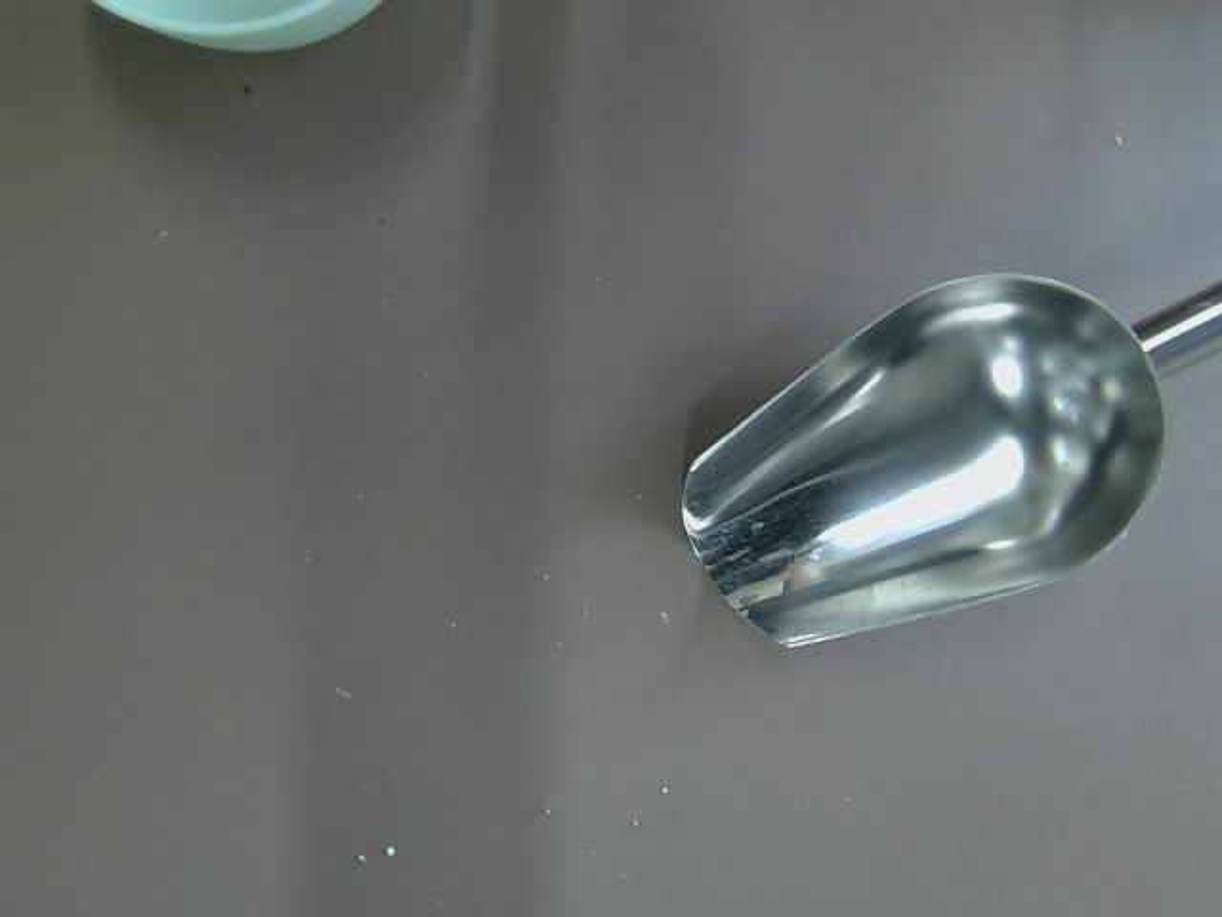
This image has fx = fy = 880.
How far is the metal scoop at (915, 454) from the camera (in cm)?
26.8
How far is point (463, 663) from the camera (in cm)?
31.8
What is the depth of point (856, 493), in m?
0.288
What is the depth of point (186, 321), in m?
0.313
